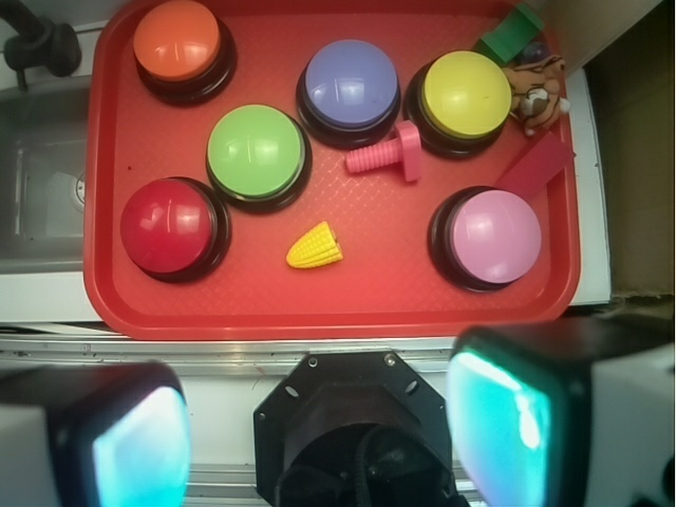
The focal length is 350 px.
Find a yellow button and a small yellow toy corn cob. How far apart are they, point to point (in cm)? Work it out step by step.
Yellow button: pixel (465, 95), depth ≈ 26.3 cm
Small yellow toy corn cob: pixel (315, 248), depth ≈ 26.8 cm
Difference in the image plane ≈ 16.6 cm
Depth difference = 26.8 - 26.3 = 0.5 cm
Straight-line distance = √(difference in the image plane² + depth difference²) = √(16.6² + 0.5²) = 16.6 cm
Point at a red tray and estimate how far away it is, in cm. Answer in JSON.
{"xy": [317, 306], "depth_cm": 28.8}
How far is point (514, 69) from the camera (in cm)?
28.3
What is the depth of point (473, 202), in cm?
26.4
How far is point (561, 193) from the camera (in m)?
0.295
